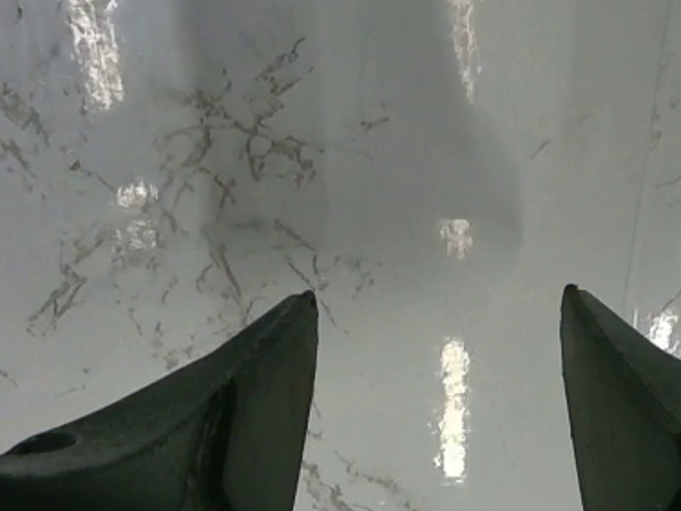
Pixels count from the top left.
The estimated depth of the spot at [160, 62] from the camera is 5.4 in.
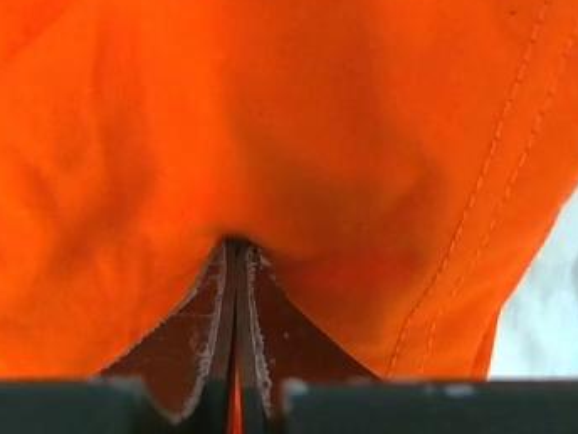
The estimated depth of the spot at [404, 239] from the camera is 5.4 in.
